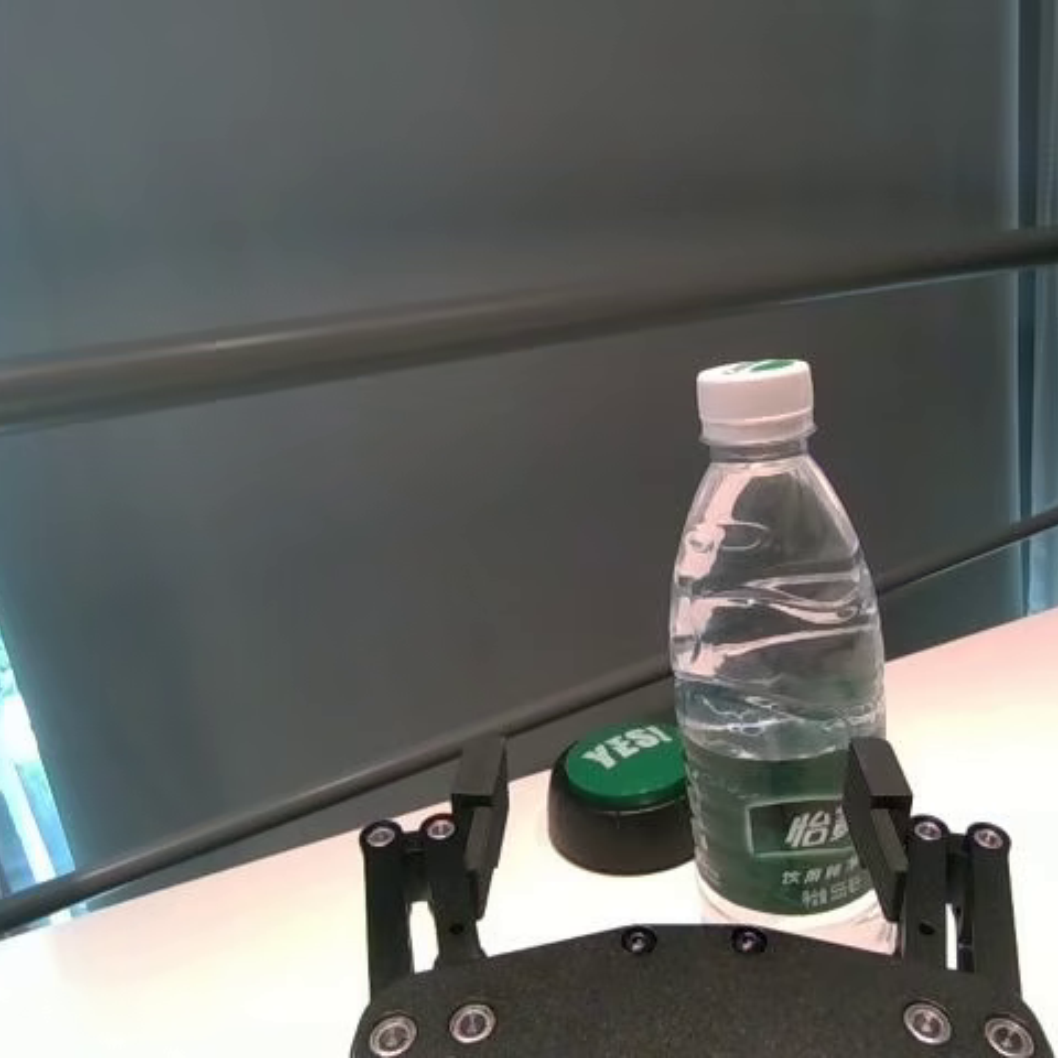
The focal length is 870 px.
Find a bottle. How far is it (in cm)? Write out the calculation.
Position in the image: (783, 664)
Edges: (671, 648), (882, 641)
Span in pixels = √((882 − 671)² + (648 − 641)²) = 211 px
Actual span ≈ 6.1 cm
Distance from the camera = focal length × actual span / span in pixels = 870 × 6.1 / 211 = 25.2 cm
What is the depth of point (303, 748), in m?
0.879
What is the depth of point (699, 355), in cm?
100.8
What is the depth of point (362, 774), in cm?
70.8
